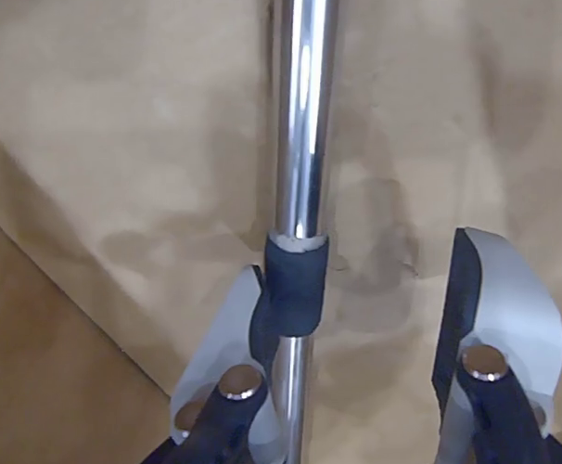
Prompt: Report the depth value at the spot at x=129, y=83. Tell me briefly.
Response: Somewhere near 13.1cm.

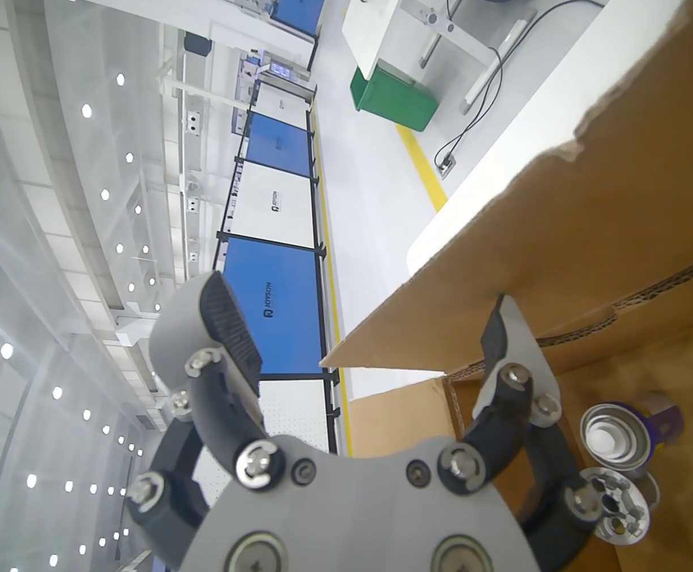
Prompt: Report the depth value at the spot at x=563, y=375. Tell me briefly.
Response: Somewhere near 28.0cm.

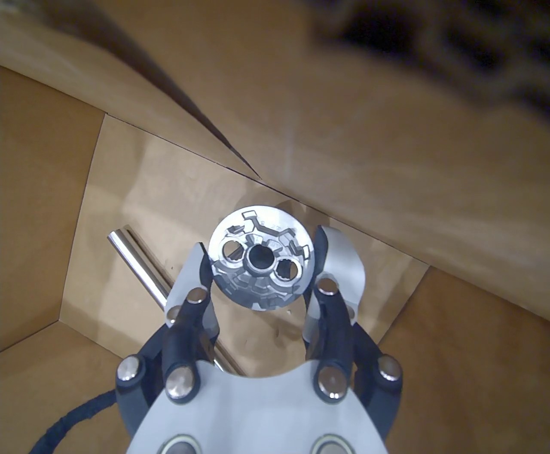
Prompt: Report the depth value at the round metal disc @ x=261, y=268. Tell me briefly.
Response: Somewhere near 10.5cm.

